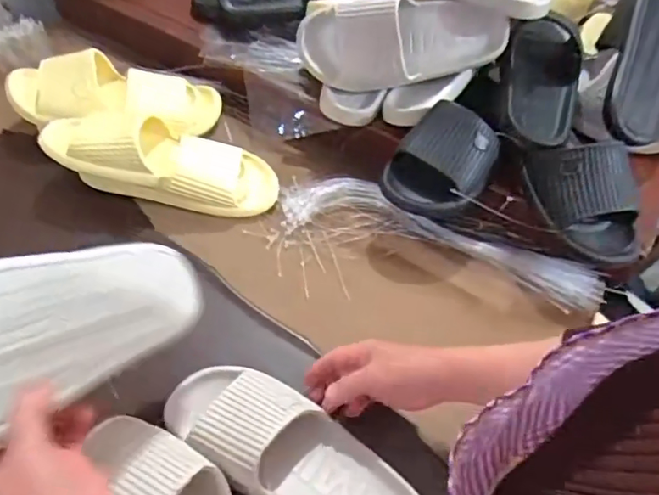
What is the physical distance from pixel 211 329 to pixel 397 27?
0.438 metres

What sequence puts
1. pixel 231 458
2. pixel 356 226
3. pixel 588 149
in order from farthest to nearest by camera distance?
pixel 356 226 → pixel 588 149 → pixel 231 458

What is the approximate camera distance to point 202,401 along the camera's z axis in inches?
22.05

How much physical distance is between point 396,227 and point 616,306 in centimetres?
28.1

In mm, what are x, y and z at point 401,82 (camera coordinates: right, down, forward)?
(94, -220, 758)

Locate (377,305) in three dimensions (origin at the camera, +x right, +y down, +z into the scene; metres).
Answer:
(0.057, 0.070, 0.683)

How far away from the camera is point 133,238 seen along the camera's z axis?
2.332ft

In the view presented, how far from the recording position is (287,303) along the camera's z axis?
0.674 meters

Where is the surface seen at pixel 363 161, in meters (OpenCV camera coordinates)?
(0.045, -0.119, 0.781)

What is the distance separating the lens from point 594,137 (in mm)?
788

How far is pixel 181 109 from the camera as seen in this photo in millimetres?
810

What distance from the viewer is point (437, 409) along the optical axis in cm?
54.7

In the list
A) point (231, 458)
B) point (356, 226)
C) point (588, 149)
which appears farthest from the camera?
point (356, 226)

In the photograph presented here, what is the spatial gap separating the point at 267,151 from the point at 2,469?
0.564m

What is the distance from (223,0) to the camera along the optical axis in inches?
34.15

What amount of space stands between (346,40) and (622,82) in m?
0.376

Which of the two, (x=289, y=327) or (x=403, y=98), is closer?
(x=289, y=327)

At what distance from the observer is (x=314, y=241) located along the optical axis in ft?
2.355

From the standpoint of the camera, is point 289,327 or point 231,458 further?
point 289,327

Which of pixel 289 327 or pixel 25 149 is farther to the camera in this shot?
pixel 25 149

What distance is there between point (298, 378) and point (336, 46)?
422 millimetres

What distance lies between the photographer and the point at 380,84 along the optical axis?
757mm

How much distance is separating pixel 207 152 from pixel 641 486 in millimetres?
616
